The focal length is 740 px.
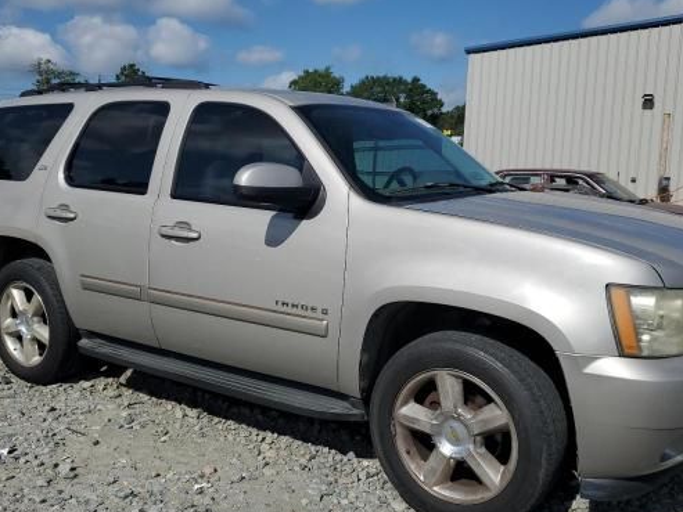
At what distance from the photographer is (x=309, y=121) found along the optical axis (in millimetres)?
3632

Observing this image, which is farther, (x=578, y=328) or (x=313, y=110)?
(x=313, y=110)

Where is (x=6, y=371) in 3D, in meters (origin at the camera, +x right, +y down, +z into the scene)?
(-2.32, 0.80, 5.13)

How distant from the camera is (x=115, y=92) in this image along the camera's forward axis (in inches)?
176

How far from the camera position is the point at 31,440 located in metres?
3.97

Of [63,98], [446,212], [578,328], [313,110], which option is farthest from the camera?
[63,98]

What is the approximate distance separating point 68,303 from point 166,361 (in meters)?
0.82

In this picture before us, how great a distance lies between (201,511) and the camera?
321 cm

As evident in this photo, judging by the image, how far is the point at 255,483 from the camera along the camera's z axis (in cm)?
351

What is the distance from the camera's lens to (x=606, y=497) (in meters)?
2.73

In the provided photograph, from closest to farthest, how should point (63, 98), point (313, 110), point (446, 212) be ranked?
1. point (446, 212)
2. point (313, 110)
3. point (63, 98)

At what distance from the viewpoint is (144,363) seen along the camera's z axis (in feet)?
13.4

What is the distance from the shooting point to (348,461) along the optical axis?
3763mm

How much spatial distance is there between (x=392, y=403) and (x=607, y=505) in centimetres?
110

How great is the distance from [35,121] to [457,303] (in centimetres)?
324

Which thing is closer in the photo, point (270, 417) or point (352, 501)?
point (352, 501)

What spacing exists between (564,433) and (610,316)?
1.70 ft

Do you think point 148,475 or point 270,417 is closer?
point 148,475

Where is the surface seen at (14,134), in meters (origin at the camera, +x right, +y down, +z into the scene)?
(-2.13, -0.79, 4.87)

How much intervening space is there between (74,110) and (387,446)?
2887 mm

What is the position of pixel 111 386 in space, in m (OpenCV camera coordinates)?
(-1.51, 0.86, 4.85)

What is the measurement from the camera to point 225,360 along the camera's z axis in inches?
148

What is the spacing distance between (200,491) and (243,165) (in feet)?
5.21
